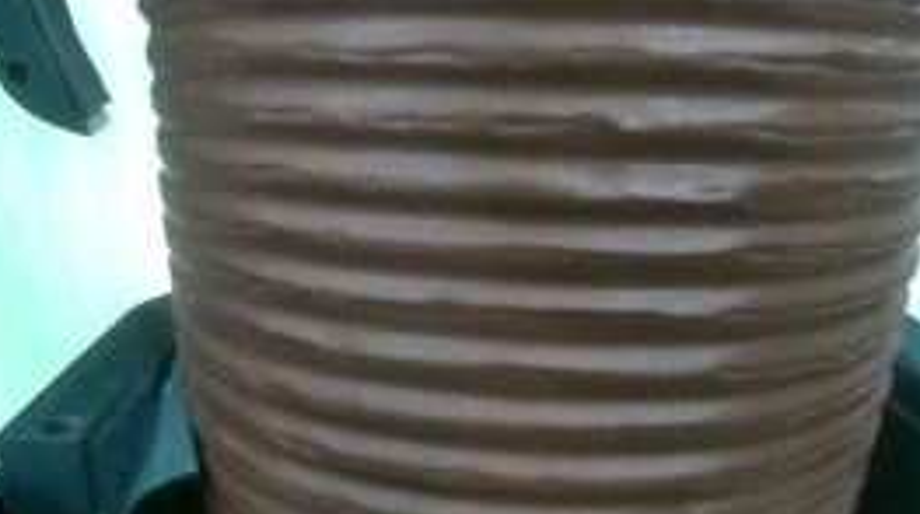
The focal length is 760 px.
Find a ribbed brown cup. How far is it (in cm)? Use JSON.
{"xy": [554, 277], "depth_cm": 4.9}
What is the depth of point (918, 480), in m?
0.070
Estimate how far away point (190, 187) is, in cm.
6.0
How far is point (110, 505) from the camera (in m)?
0.064
